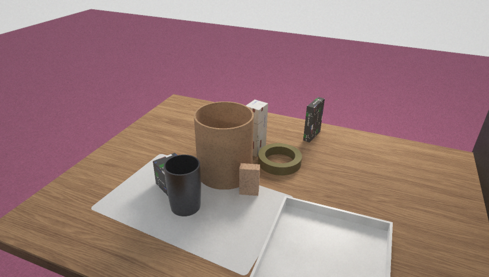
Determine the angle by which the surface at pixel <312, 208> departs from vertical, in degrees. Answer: 0
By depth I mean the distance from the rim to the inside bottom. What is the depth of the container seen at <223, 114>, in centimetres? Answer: 15
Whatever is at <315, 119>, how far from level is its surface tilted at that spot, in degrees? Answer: 90
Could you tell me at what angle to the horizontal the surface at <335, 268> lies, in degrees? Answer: 0
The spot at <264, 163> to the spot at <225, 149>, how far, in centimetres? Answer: 15
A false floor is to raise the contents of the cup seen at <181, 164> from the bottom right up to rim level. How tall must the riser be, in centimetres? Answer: 11
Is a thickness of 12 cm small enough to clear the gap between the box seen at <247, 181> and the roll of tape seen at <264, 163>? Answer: No
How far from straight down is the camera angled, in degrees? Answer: 59
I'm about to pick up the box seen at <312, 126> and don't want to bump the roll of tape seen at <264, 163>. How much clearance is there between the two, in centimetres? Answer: 8
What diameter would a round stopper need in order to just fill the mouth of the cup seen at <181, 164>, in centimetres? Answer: 7
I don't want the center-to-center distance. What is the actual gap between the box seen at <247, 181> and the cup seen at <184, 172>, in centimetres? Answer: 9
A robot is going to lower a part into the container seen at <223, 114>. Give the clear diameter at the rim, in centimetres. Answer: 12
